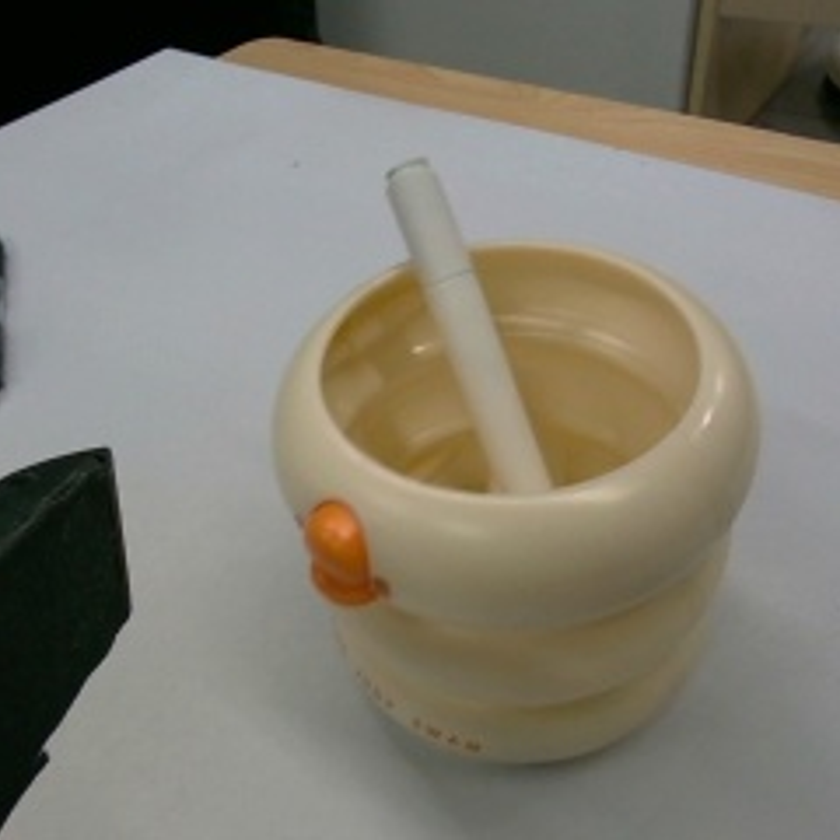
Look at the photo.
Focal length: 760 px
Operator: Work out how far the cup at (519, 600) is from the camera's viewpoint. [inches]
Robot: 5.3
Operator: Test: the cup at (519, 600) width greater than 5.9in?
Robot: no
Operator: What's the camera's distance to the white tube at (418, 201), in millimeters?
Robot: 173
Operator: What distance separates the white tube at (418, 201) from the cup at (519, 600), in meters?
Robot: 0.092
